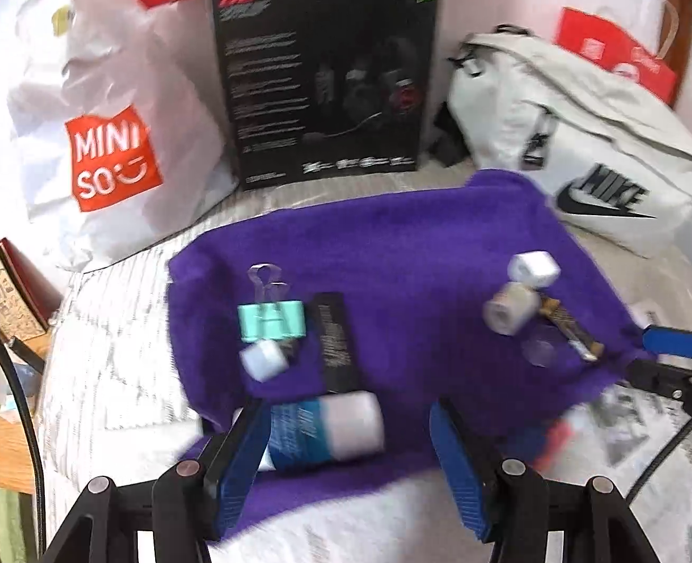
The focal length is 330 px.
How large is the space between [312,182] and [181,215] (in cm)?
14.9

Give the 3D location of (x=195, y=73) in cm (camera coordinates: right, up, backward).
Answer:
(-13.9, 19.9, -23.4)

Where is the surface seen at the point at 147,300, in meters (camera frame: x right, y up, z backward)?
(-0.182, -0.012, -0.258)

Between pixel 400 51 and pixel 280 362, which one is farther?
pixel 400 51

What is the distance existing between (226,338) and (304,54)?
25.7 cm

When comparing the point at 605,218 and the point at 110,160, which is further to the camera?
the point at 605,218

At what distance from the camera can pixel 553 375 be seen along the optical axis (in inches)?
7.90

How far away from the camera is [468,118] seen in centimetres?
34.1

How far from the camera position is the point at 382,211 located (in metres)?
0.279

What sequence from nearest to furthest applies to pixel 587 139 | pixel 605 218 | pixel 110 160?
pixel 110 160 < pixel 587 139 < pixel 605 218

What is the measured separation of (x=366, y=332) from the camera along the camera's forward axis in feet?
0.746

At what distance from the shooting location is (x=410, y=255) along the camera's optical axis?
275mm

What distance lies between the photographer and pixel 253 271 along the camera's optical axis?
0.257 meters

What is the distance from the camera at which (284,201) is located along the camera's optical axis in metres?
0.338

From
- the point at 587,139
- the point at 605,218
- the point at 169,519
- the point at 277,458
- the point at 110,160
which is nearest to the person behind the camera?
the point at 169,519

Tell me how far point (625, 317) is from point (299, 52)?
0.368m

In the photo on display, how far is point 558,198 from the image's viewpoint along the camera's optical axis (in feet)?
0.977

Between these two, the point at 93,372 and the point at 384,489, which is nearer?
the point at 384,489

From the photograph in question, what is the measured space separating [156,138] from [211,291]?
13.1 cm

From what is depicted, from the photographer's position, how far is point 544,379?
19.9 centimetres

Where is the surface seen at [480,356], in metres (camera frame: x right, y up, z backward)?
(0.096, -0.052, -0.214)

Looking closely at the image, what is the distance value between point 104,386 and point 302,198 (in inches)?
10.52

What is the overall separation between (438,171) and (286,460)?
1.186ft
